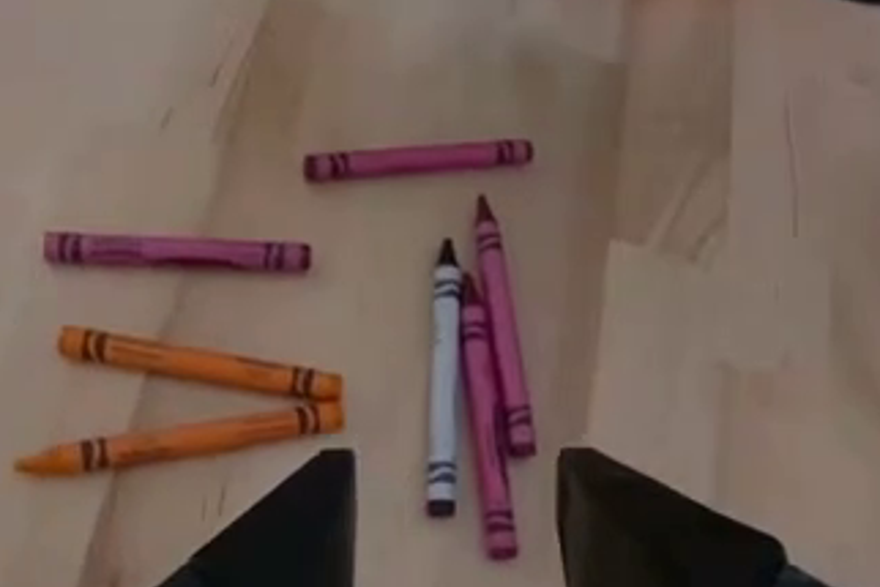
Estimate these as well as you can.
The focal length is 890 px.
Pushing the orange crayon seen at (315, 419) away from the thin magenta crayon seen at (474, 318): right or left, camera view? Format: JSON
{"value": "left"}
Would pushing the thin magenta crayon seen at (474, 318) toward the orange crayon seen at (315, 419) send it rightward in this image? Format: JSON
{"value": "no"}
